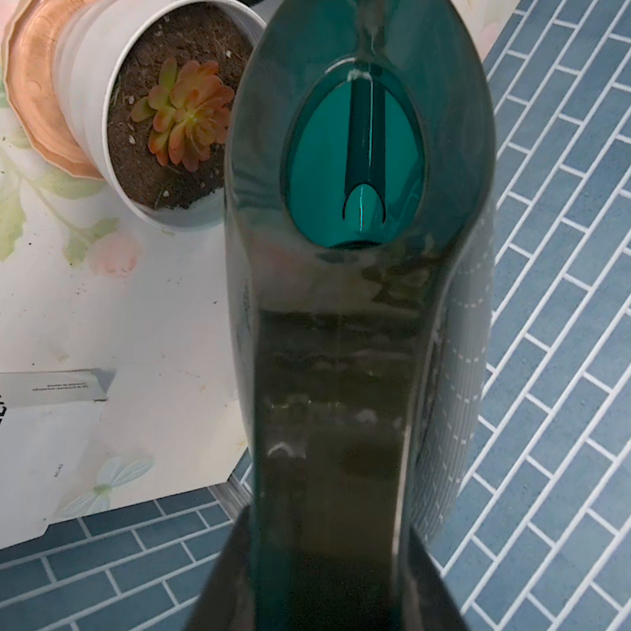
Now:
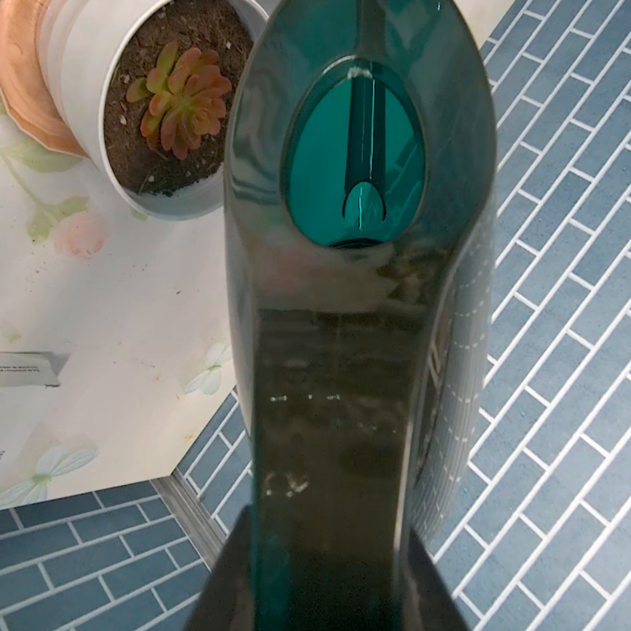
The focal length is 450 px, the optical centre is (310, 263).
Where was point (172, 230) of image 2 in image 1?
[201, 243]
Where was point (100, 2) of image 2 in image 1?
[99, 29]
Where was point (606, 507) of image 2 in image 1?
out of view
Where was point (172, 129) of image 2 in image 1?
[179, 143]
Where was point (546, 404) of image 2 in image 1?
[609, 390]
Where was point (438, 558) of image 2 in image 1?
[502, 557]
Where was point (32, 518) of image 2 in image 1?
[98, 527]
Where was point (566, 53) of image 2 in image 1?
[602, 13]
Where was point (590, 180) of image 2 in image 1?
out of view
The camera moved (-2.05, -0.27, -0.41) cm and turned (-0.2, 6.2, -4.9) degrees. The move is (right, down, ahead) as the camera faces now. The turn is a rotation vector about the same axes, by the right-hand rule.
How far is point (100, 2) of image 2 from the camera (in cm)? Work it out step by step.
In image 1: (99, 29)
Lens distortion: small, but non-square pixels can throw off triangulation
Depth by eye: about 23.1 cm
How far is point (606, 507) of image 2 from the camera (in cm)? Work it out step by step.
In image 1: out of view, so can't triangulate
Depth by eye: about 55.2 cm
